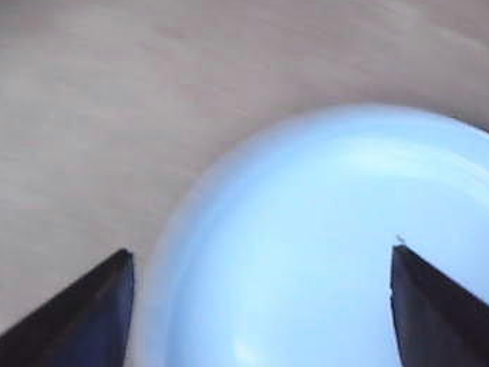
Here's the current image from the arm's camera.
[request] In gripper-forward terms, how far away is the blue plate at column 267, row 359 from the tips (cm)? Number only.
[reply] 12.3
[request] What lateral offset separates the blue plate from the gripper's fingertips (cm)? Number only. Count right as positive.
[reply] +0.3
